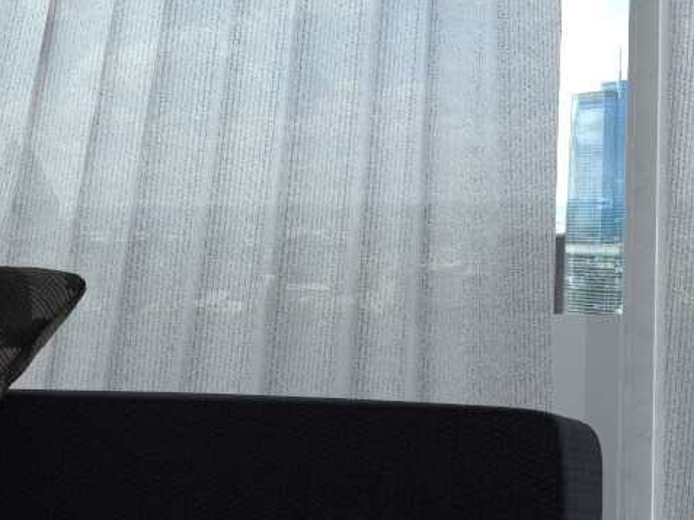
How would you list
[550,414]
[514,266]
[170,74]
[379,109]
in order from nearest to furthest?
1. [550,414]
2. [514,266]
3. [379,109]
4. [170,74]

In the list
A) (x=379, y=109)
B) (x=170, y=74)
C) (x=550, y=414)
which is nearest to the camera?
(x=550, y=414)

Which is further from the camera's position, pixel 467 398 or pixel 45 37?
pixel 45 37

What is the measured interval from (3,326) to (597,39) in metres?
1.11

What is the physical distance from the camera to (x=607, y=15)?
2104mm

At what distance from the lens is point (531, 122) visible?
6.58 ft

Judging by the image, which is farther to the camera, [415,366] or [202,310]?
[202,310]

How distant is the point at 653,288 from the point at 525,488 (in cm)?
79

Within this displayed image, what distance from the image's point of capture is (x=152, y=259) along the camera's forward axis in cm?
222

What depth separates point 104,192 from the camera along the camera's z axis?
2311 mm

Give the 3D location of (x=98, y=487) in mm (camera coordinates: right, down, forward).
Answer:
(-259, 237, 1426)

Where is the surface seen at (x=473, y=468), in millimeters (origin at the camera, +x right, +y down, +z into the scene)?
(124, 202, 1265)

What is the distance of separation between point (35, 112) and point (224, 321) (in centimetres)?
53

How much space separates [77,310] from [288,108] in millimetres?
506

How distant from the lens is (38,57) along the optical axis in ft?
8.08

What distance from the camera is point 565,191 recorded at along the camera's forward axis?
2076 mm

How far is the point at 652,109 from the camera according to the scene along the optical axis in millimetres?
2006

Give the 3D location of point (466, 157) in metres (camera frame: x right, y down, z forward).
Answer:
(0.19, -0.16, 2.06)

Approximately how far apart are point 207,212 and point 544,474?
108 cm

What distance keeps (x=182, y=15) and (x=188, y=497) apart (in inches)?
44.5

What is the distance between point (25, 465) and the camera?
1.47 m

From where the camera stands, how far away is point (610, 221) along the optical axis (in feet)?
6.68
